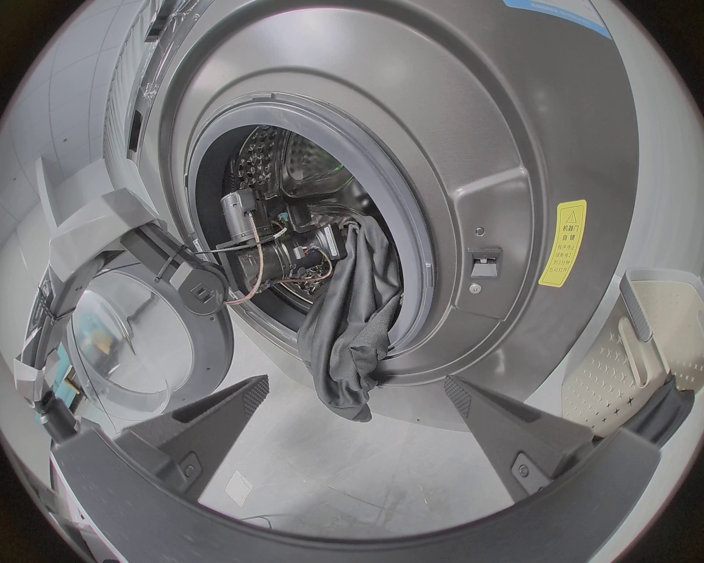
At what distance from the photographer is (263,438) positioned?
0.444 m

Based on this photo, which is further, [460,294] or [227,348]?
[227,348]

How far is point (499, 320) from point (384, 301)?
4.67 inches

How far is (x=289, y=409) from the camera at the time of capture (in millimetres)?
511

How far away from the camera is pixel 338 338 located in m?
0.233

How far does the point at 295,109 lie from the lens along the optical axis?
87 millimetres

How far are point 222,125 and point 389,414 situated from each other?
1.867 feet

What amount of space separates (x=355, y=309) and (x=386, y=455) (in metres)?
0.405

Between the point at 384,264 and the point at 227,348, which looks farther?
the point at 227,348

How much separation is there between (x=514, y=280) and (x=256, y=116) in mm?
204

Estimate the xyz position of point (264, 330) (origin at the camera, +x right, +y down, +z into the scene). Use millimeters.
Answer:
(-182, 102, 367)

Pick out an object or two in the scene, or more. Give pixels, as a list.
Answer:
- cream basket [660, 329]

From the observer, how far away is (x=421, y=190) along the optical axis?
9.7 centimetres

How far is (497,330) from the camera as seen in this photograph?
13.1 centimetres

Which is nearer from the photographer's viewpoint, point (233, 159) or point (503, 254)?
point (503, 254)

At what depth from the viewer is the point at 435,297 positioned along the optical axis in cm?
14.0

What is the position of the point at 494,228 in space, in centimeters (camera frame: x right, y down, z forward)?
(8.2, -3.1, 9.2)

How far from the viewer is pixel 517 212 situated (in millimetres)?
80
